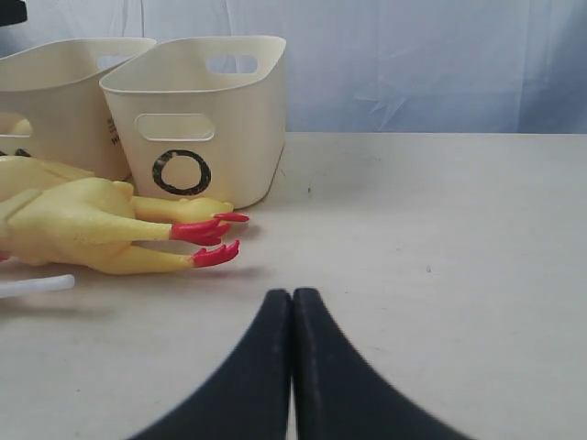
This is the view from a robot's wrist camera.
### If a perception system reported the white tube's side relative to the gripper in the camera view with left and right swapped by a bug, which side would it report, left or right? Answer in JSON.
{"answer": "right"}

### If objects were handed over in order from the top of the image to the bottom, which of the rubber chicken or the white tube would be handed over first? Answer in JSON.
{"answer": "the rubber chicken"}

